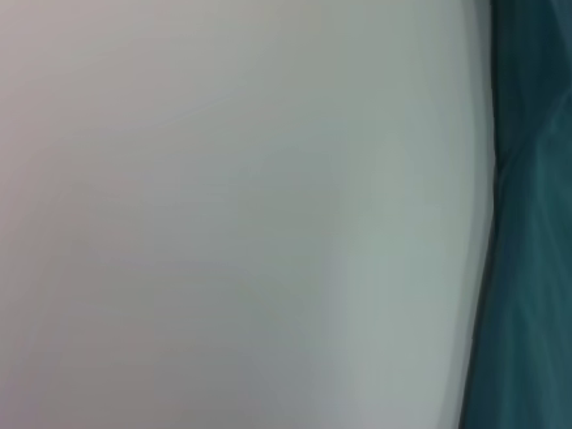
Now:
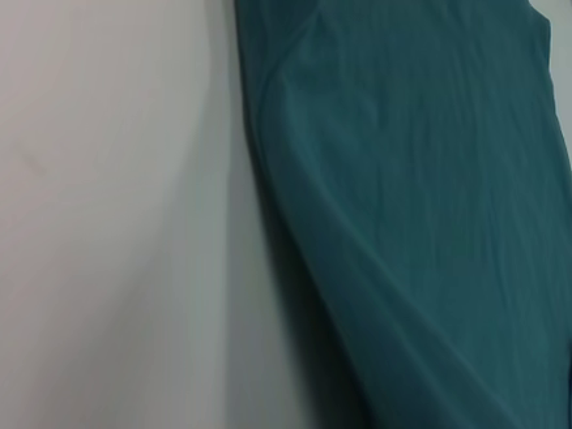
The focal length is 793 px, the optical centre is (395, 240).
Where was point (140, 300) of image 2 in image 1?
[440, 319]
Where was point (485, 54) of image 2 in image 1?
out of view
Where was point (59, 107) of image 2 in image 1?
[394, 167]
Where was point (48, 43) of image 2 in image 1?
[387, 119]
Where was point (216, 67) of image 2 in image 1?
[480, 136]
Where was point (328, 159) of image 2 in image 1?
[558, 215]
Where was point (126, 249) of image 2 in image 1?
[431, 278]
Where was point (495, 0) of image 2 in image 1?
out of view
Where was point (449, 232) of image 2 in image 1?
out of view
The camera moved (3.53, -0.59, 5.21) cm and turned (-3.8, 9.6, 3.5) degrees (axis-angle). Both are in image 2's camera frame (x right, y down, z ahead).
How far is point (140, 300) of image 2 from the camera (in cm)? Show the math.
Match in image 1: (440, 319)
Lens distortion: small
With the camera's turn undone = (440, 319) rotated by (3.8, -9.6, -3.5) degrees = (310, 267)
Shift in x = 310 - 140 = 170 px
Pixels from centre = 310 - 395 = -85 px
Depth = (focal length * move right - pixels from centre * move ahead) / shift = (793 * 3.53 - (-85) * 5.21) / 170 = (2799.29 - (-442.85)) / 170 = 3242.14 / 170 = 19.1 cm
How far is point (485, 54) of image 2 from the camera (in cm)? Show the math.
Match in image 1: out of view, so can't triangulate
Depth ≈ 58.2 cm
